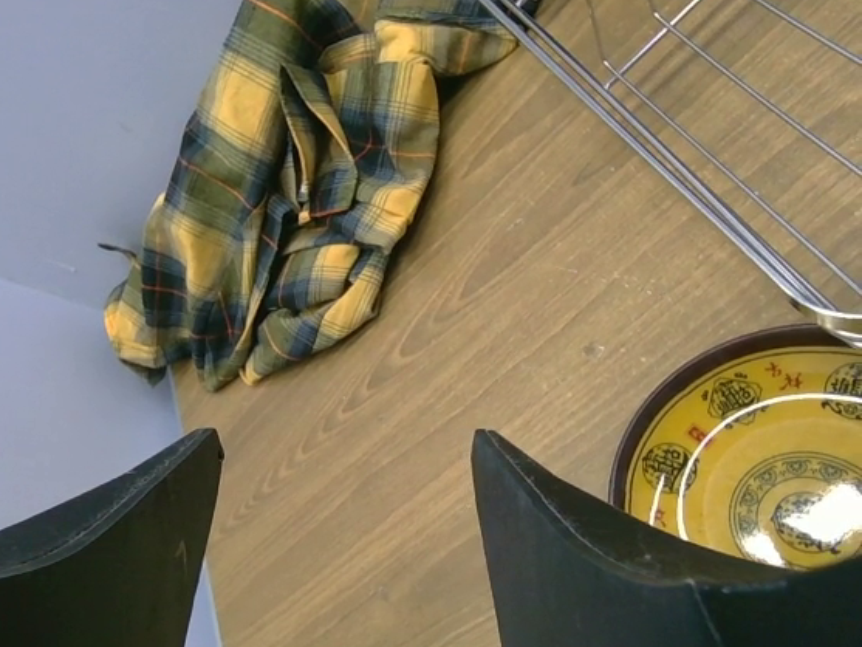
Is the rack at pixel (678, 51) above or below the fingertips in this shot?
In the shot, the rack at pixel (678, 51) is above the fingertips.
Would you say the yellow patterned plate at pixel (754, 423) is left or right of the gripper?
Right, judging by the image.
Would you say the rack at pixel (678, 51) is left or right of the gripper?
Right, judging by the image.
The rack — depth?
Roughly 330 millimetres from the viewpoint.
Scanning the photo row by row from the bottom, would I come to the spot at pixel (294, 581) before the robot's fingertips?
Yes.
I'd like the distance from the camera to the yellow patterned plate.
It's 258 millimetres away.
